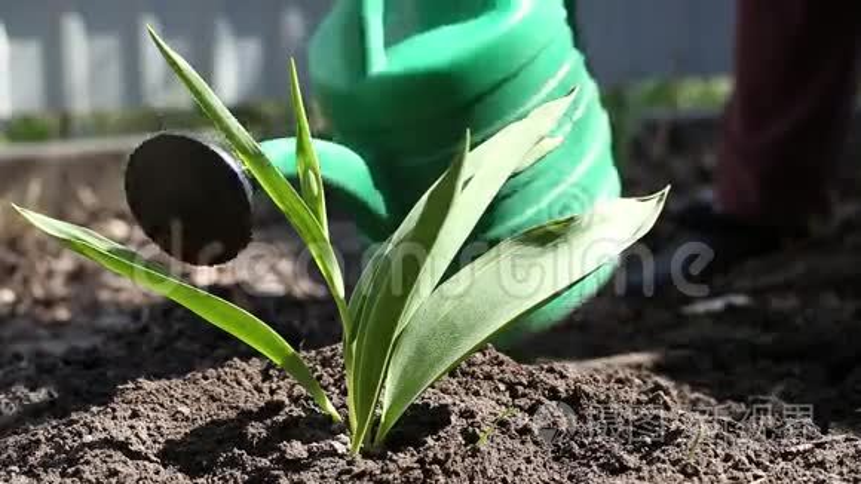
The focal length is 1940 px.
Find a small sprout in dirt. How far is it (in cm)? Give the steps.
Pixel: (406, 267)
Endpoints: (27, 218), (655, 218)
Span in pixels = 655 - 27 = 628 px
Physical span: about 27.5 cm
Distance from the camera = focal length * physical span / span in pixels = 1940 * 27.5 / 628 = 85.0 cm
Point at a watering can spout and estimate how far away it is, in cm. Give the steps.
Pixel: (226, 196)
Endpoints: (128, 199), (374, 187)
Span in pixels = sqrt((374 - 128)^2 + (199 - 187)^2) = 246 px
Physical span: about 11.0 cm
Distance from the camera = focal length * physical span / span in pixels = 1940 * 11.0 / 246 = 86.7 cm
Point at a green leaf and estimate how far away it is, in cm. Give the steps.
Pixel: (440, 242)
Endpoints: (357, 432), (573, 91)
Span in pixels = sqrt((573 - 357)^2 + (432 - 91)^2) = 404 px
Physical span: about 17.5 cm
Distance from the camera = focal length * physical span / span in pixels = 1940 * 17.5 / 404 = 84.0 cm
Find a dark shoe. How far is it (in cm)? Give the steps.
Pixel: (696, 253)
Endpoints: (618, 281), (784, 230)
Span in pixels = sqrt((784 - 618)^2 + (281 - 230)^2) = 174 px
Physical span: about 12.4 cm
Distance from the camera = focal length * physical span / span in pixels = 1940 * 12.4 / 174 = 138.3 cm
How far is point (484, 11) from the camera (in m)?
0.995
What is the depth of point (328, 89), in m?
0.988
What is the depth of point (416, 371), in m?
0.852
